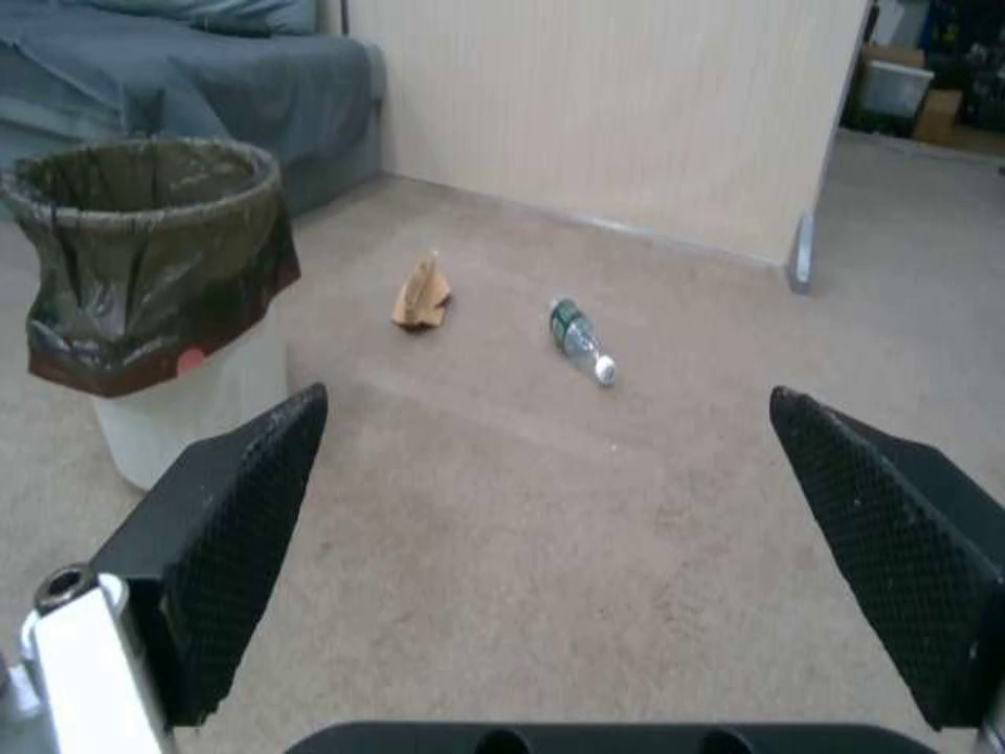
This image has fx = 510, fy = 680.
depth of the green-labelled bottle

84.2 cm.

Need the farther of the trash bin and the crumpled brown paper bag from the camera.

The crumpled brown paper bag.

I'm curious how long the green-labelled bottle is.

15.3 cm.

